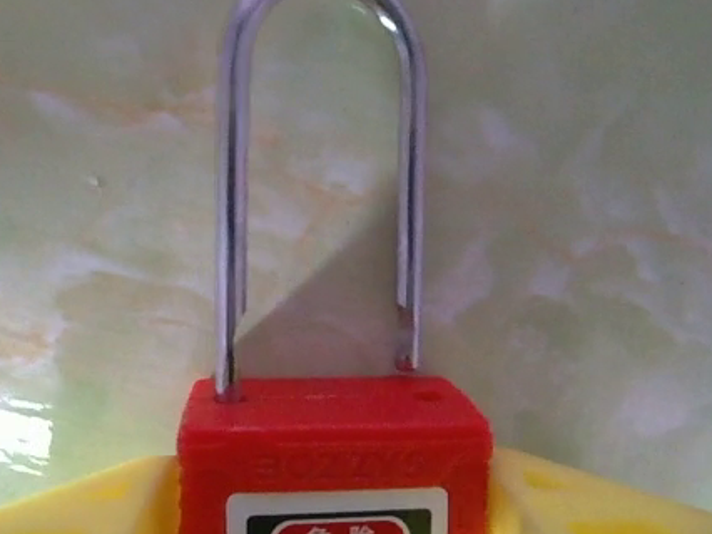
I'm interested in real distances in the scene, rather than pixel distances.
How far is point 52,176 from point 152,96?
18 mm

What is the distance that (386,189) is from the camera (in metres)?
0.096

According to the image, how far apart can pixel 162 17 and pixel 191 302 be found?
0.041 meters

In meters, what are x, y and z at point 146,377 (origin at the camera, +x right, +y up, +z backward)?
(-0.031, -0.016, -0.094)

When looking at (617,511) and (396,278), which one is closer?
(617,511)

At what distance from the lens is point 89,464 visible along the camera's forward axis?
9.5 cm

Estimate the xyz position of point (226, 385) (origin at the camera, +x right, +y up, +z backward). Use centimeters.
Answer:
(-1.8, -1.7, -9.2)

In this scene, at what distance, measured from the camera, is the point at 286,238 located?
9.5 centimetres

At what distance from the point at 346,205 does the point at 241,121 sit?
1.9cm

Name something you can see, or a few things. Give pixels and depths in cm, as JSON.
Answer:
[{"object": "tall steel shackle", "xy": [318, 161], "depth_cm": 9.4}, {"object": "red padlock", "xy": [335, 496], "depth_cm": 7.9}]

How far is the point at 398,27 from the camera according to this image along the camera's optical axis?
9.3cm

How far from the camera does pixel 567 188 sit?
0.331ft

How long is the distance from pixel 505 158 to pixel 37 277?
70mm

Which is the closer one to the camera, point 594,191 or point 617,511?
point 617,511

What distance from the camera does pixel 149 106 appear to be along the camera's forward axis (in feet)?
0.292

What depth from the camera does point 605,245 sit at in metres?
0.103

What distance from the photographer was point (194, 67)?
89mm
